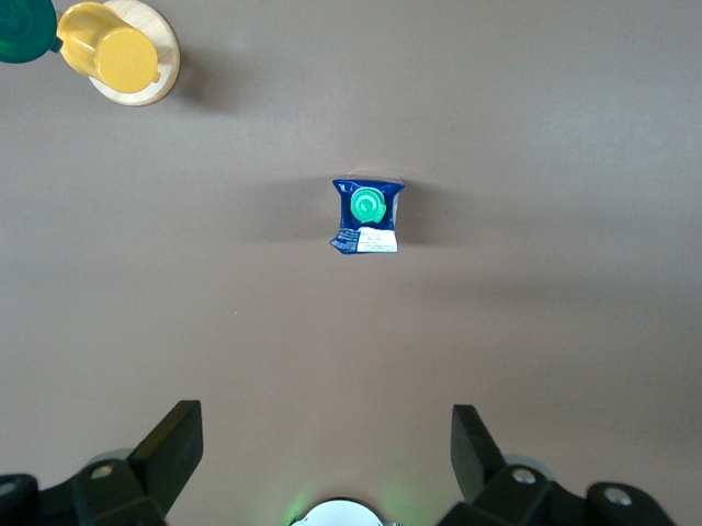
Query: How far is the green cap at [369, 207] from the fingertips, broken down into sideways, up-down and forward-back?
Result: right 0.024 m, up 0.098 m, forward 0.245 m
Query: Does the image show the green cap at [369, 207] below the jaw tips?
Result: no
